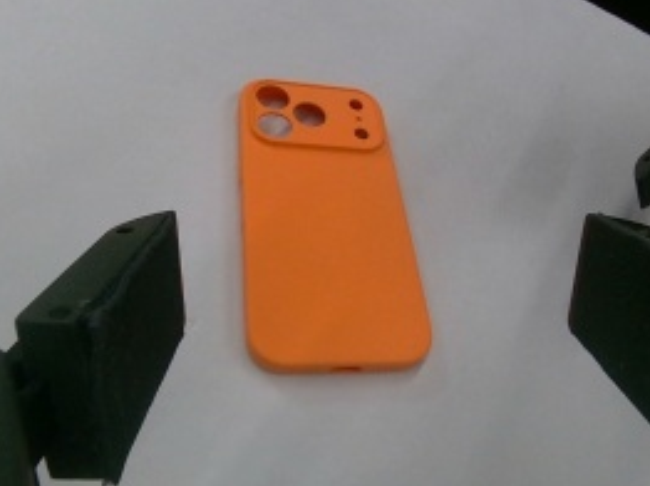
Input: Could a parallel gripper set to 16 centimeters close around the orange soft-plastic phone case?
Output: Yes.
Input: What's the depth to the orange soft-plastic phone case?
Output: 21.9 centimeters.
